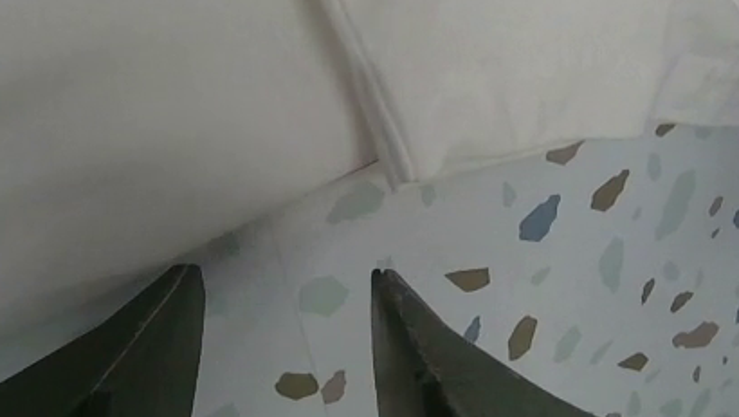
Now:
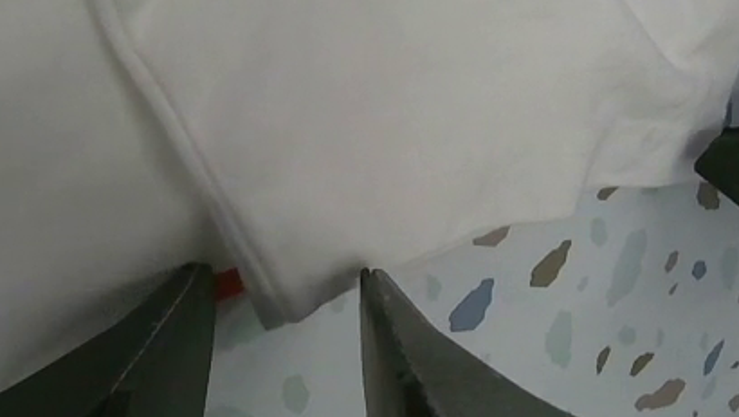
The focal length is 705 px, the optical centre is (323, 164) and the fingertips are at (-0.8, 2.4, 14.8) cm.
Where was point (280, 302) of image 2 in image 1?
[409, 161]
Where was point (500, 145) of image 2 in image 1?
[585, 60]
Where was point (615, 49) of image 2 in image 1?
out of view
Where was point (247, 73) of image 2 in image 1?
out of view
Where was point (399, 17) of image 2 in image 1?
out of view
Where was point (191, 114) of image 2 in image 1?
out of view
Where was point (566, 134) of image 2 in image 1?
[642, 59]
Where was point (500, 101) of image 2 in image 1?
[589, 20]
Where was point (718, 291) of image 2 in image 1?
out of view
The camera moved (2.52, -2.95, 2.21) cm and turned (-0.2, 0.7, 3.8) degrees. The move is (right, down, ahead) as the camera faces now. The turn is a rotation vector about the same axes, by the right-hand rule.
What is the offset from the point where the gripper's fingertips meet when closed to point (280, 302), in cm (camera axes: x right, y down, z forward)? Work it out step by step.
In image 1: (409, 161)
Lens distortion: small
Corrected for the turn = (409, 161) rotated by (0.2, -0.7, -3.8) degrees = (400, 153)
Shift in y = 153 - 302 = -149 px
Pixels from centre = 153 - 164 = -11 px
Depth = (focal length * move down - pixels from centre * move ahead) / shift = (705 * (-2.95) - (-11) * 2.21) / (-149) = (-2079.75 - (-24.31)) / (-149) = -2055.44 / (-149) = 13.8 cm
Right of the camera = (x - centre x) * depth / focal length = (280 - 323) * 13.8 / 705 = -0.8 cm
Down from the camera = (y - centre y) * depth / focal length = (302 - 164) * 13.8 / 705 = 2.7 cm
From the fingertips = (right, down, depth) - fingertips = (-0.8, 2.7, 13.8) - (-0.8, 2.4, 14.8) = (0.0, 0.3, -1.0) cm
Between the fingers? yes
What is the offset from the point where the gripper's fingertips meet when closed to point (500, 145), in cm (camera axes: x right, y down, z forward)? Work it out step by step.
In image 1: (585, 60)
Lens distortion: small
Corrected for the turn = (585, 60) rotated by (0.2, -0.7, -3.8) degrees = (568, 41)
Shift in y = 41 - 145 = -104 px
Pixels from centre = 41 - 164 = -123 px
Depth = (focal length * move down - pixels from centre * move ahead) / shift = (705 * (-2.95) - (-123) * 2.21) / (-104) = (-2079.75 - (-271.83)) / (-104) = -1807.92 / (-104) = 17.4 cm
Right of the camera = (x - centre x) * depth / focal length = (500 - 323) * 17.4 / 705 = 4.4 cm
Down from the camera = (y - centre y) * depth / focal length = (145 - 164) * 17.4 / 705 = -0.5 cm
From the fingertips = (right, down, depth) - fingertips = (4.4, -0.5, 17.4) - (-0.8, 2.4, 14.8) = (5.2, -2.9, 2.6) cm
Between the fingers? no
